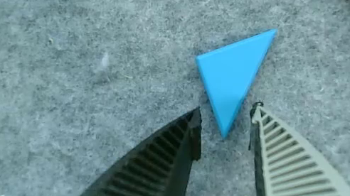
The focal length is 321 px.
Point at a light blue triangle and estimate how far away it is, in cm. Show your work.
Location: (233, 74)
Opposite edges: (196, 58), (251, 84)
Apparent span = √((251 - 196)² + (84 - 58)²) = 61 px
Real span ≈ 2.4 cm
Distance from the camera = focal length × real span / apparent span = 321 × 2.4 / 61 = 12.6 cm
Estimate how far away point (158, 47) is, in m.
0.141
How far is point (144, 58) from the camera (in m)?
0.141
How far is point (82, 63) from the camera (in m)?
0.145
